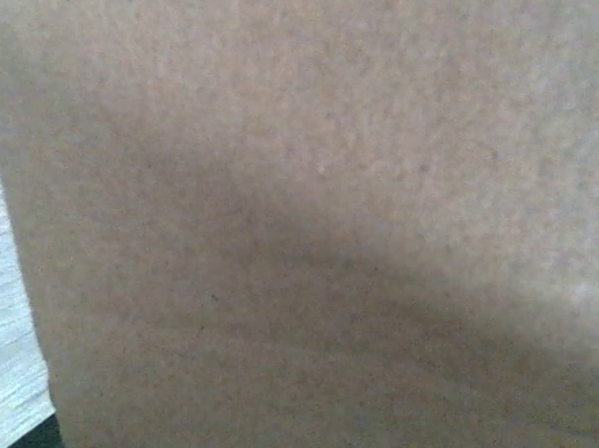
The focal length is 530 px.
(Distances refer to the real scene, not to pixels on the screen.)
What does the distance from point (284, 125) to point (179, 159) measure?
13 millimetres

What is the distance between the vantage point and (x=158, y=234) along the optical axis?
0.202 ft

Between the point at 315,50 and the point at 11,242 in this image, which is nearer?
the point at 315,50

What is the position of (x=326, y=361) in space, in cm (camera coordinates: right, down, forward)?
(0.3, 1.6, 6.2)

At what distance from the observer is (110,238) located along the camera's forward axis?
2.49 inches

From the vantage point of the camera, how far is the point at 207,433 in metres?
0.065

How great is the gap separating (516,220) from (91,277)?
0.049m

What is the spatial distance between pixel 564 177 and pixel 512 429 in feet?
0.091

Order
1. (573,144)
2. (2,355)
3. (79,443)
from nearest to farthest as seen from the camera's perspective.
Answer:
(573,144)
(79,443)
(2,355)

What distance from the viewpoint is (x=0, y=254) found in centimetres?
28.8

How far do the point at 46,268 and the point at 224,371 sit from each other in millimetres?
26

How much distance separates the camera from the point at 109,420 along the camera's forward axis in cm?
6.7

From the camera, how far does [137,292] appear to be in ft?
0.210

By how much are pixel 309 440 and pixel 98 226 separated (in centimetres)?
3.5

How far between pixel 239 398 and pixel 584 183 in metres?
0.045

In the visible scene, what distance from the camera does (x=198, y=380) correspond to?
64mm

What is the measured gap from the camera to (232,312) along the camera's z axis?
0.205 ft

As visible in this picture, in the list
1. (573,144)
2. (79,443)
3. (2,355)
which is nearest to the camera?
(573,144)

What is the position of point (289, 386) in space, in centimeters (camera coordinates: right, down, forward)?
(-0.1, 1.9, 6.3)

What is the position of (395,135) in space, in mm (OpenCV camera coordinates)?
(10, -9, 52)

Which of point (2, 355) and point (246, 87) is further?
point (2, 355)

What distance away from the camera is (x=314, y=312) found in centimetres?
6.1
